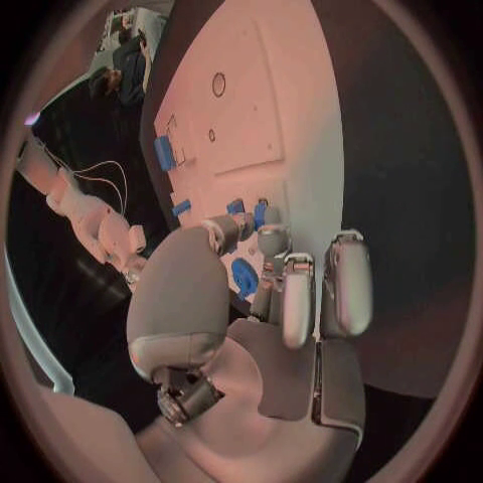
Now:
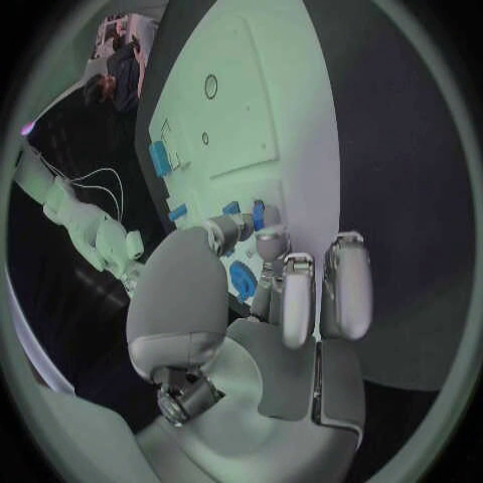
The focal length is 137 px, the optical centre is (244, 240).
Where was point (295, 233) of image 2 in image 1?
[296, 233]
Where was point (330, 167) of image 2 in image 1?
[334, 170]
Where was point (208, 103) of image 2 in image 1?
[216, 101]
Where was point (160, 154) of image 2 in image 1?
[165, 149]
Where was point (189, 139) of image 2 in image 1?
[195, 135]
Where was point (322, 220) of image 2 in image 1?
[324, 222]
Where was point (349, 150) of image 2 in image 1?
[353, 154]
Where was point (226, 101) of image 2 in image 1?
[234, 100]
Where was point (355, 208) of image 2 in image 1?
[357, 212]
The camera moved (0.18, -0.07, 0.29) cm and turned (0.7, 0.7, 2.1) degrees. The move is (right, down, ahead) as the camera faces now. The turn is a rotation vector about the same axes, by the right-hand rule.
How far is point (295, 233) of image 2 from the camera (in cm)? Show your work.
Match in image 1: (296, 233)
Lens distortion: small
Corrected for the turn = (296, 233) rotated by (-0.7, -0.7, -2.1) degrees = (294, 233)
Shift in x = 294 - 295 = -1 px, too small to triangulate
Estimated depth: about 13.7 cm
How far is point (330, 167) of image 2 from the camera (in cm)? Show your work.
Match in image 1: (334, 170)
Lens distortion: too large to triangulate
Estimated depth: about 8.8 cm
